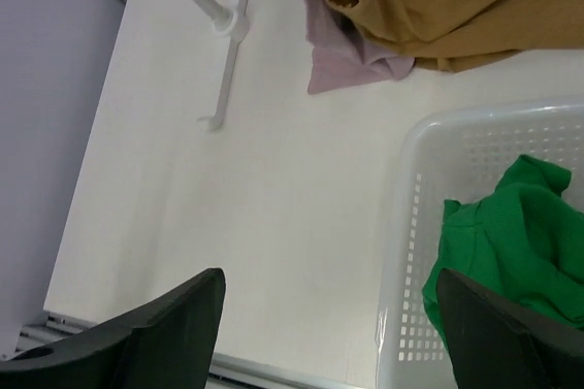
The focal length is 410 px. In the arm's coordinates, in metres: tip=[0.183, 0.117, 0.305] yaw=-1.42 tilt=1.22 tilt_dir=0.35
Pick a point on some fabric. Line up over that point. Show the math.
Fabric: at (457, 23)
Going straight down, the gripper lands at: (473, 324)
Gap right in the image ≈ 0.025 m, after correcting for the viewing angle (in raw pixels, the point is left of the landing spot)
Gap up in the image ≈ 0.319 m
Image right, in the arm's axes = (cos(yaw), sin(yaw)) = (cos(-1.42), sin(-1.42)) = (0.150, -0.989)
Image up, in the arm's axes = (-sin(yaw), cos(yaw)) = (0.989, 0.150)
Move = gap right * image right + gap up * image up = 0.025 * (0.150, -0.989) + 0.319 * (0.989, 0.150) = (0.319, 0.023) m
Target = tip + move = (0.183, 0.117) + (0.319, 0.023) = (0.502, 0.140) m
Distance to move = sqrt(0.319^2 + 0.023^2) = 0.320 m
Lined up before the move (within 0.02 m)? 0.320 >= 0.02, so no
